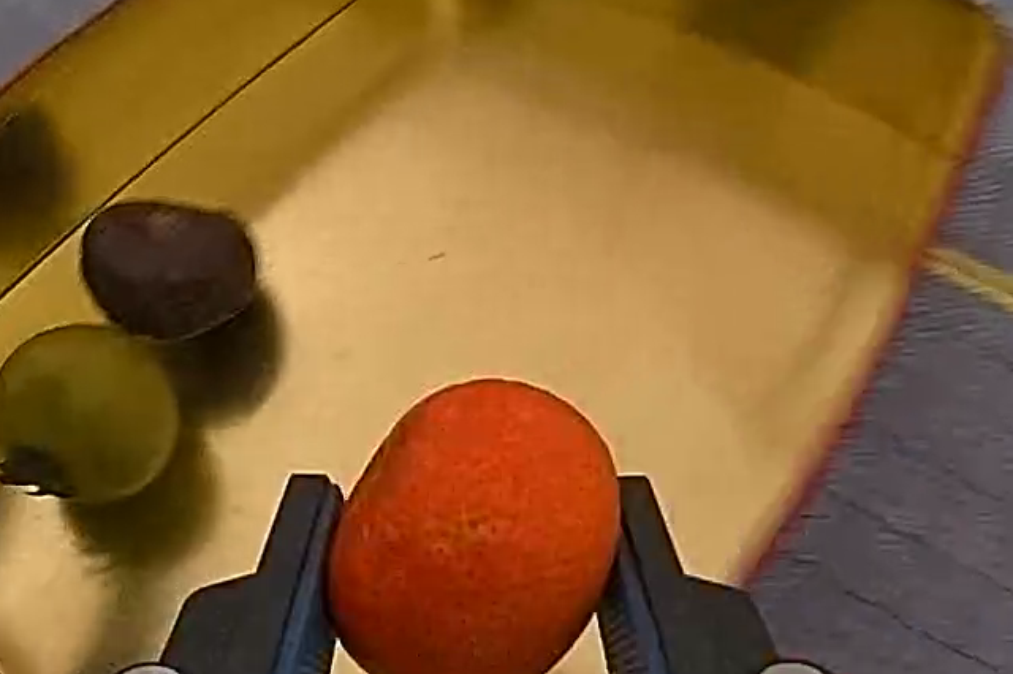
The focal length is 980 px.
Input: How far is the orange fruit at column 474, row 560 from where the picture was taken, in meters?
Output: 0.093
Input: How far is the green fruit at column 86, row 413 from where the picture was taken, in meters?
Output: 0.165
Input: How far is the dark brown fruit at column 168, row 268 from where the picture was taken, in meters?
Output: 0.188
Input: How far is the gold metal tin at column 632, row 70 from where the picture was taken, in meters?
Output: 0.254
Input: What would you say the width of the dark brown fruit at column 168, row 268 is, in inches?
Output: 1.5
